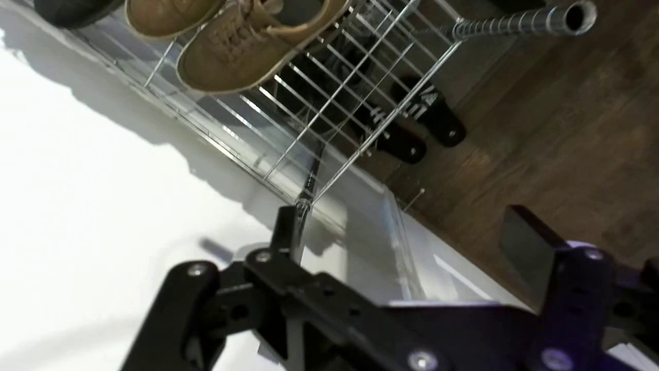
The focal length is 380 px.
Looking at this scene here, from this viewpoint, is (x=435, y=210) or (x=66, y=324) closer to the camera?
(x=66, y=324)

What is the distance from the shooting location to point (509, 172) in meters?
1.244

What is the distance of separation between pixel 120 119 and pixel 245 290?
551 mm

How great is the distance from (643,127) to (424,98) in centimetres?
71.5

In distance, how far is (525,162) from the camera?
123.1cm

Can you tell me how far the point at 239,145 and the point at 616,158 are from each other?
1198mm

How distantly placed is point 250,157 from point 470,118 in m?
0.768

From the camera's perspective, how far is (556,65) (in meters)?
1.124

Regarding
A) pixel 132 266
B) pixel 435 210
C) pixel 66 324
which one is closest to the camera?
pixel 66 324

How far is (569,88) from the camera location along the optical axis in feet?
3.756

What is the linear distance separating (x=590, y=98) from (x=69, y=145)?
1327mm

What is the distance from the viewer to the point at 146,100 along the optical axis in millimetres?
659

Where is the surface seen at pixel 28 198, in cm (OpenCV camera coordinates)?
(-28.7, 1.0, 35.9)

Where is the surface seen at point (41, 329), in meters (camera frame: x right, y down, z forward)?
(-0.215, 0.106, 0.280)

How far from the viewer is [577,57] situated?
3.655ft

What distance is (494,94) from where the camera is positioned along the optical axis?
1.158 m

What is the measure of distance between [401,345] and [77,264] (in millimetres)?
361

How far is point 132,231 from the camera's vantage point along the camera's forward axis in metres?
0.410

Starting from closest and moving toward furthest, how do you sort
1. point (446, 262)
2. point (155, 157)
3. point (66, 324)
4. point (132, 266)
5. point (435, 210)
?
point (66, 324) → point (132, 266) → point (155, 157) → point (446, 262) → point (435, 210)

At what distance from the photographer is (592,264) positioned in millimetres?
111

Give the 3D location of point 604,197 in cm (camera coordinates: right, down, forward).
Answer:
(91.3, 3.3, 126.4)

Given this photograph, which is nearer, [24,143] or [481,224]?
[24,143]
